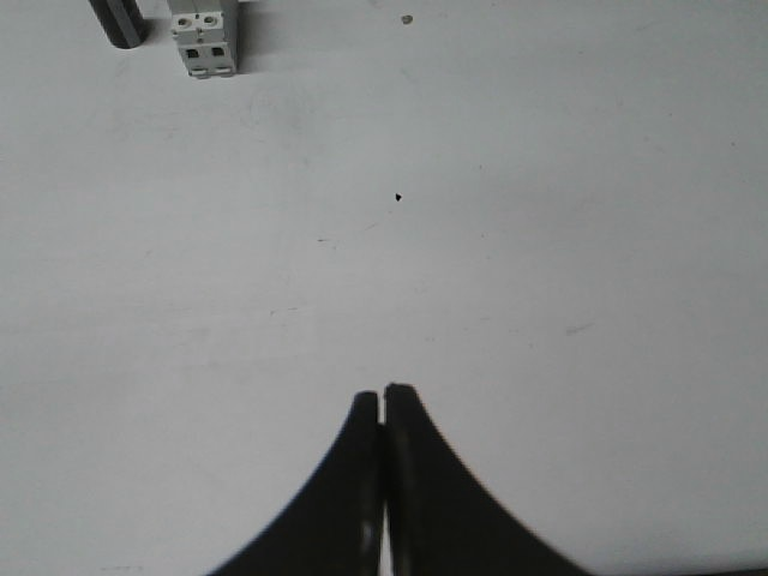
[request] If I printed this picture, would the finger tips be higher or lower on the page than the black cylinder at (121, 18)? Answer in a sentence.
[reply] In the picture, the finger tips appear lower than the black cylinder at (121, 18).
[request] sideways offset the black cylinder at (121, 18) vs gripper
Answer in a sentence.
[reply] Relative to the jaws, the side-to-side position of the black cylinder at (121, 18) is 19.0 centimetres to the left.
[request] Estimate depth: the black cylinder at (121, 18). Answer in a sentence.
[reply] The distance from the camera to the black cylinder at (121, 18) is 42.6 centimetres.
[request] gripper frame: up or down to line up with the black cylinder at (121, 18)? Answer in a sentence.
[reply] For pointing at the black cylinder at (121, 18), the required vertical shift in the end effector's frame is up.
